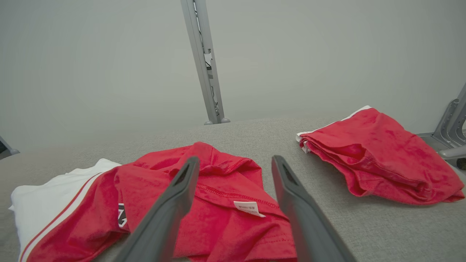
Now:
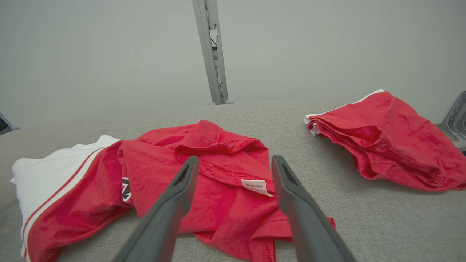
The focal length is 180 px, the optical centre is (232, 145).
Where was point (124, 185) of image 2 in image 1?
[120, 210]
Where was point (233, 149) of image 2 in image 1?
[227, 170]
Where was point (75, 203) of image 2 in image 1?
[73, 229]
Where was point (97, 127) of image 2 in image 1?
[95, 150]
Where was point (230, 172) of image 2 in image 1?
[224, 193]
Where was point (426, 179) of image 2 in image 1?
[416, 193]
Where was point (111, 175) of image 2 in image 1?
[107, 201]
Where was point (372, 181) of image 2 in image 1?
[362, 197]
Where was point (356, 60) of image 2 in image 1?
[346, 76]
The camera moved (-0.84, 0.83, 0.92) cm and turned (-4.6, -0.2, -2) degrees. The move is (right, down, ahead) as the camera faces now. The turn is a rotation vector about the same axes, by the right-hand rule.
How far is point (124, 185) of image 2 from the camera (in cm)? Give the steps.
In image 1: (120, 210)
Lens distortion: small
Without the rotation = (120, 210) rotated by (4.6, 0.2, 2) degrees = (122, 190)
Parallax in y = 190 − 185 = 5 px, too small to triangulate
Estimated depth ≈ 17.6 cm
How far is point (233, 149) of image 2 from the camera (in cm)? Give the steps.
In image 1: (227, 170)
Lens distortion: small
Without the rotation = (227, 170) rotated by (4.6, 0.2, 2) degrees = (227, 155)
Parallax in x = 227 − 233 = -6 px, too small to triangulate
Estimated depth ≈ 24.1 cm
